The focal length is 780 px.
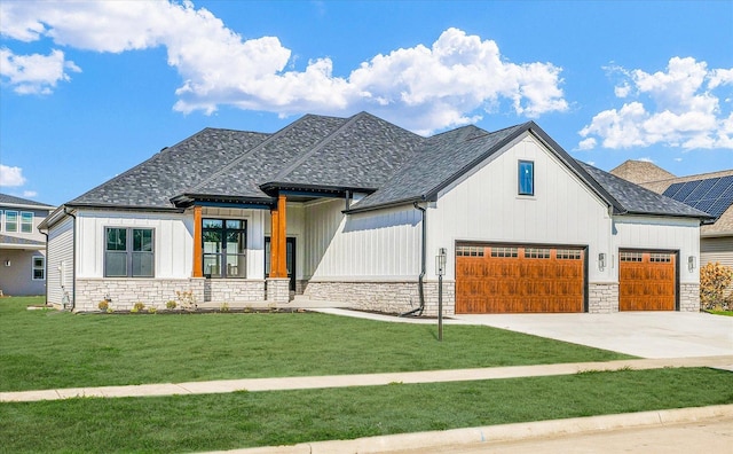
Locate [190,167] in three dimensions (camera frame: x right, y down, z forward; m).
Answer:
(-7.19, -2.41, 31.83)

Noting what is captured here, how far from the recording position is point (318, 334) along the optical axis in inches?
754

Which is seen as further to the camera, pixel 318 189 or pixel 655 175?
pixel 655 175

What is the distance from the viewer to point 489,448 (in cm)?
898

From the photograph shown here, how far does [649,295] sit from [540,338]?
13.0 m

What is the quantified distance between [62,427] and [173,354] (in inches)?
251

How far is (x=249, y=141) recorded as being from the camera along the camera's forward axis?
3444 cm

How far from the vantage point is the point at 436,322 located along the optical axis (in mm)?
22344

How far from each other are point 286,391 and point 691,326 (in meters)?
17.1

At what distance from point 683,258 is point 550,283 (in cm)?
707

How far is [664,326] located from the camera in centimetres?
2397

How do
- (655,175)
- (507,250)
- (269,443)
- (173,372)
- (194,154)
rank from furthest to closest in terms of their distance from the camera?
1. (655,175)
2. (194,154)
3. (507,250)
4. (173,372)
5. (269,443)

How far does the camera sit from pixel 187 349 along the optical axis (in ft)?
53.3

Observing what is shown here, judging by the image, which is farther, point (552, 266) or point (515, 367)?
point (552, 266)

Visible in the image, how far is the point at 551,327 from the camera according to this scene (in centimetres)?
2217

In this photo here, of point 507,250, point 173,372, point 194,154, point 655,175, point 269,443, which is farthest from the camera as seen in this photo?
point 655,175

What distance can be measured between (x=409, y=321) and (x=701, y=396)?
11.3 metres

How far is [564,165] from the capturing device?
2770 cm

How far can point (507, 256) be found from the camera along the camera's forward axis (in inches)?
1053

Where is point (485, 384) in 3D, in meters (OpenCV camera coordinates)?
(1.89, 2.51, 12.39)

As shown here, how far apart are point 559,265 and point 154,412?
20.2m

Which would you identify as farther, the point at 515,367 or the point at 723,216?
the point at 723,216

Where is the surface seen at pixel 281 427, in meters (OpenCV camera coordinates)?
(-1.00, 2.35, 9.15)
